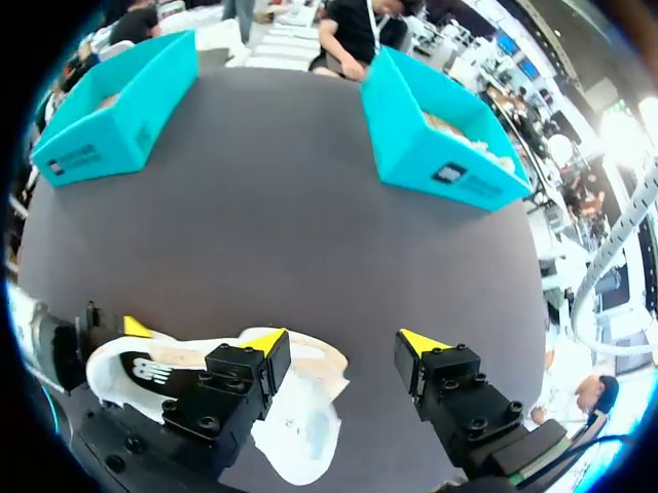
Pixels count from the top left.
What's the depth of point (245,176) in this frame (mm)?
Answer:
275 mm.
Find the depth of point (361,397). Use mm.
Answer:
248 mm.
From where this photo was taken, how far away is point (351,409) (mm)?
Answer:
239 mm.
the depth at point (371,305) (mm)?
Answer:
290 mm.
Which is the more faraway one, point (369,194) or point (494,214)?
Answer:
Point (494,214).
Distance of point (521,262) from the lens (mm)?
Answer:
476 mm.
How far is it from point (245,176) over to point (361,397) (mm)?
Answer:
352 mm.
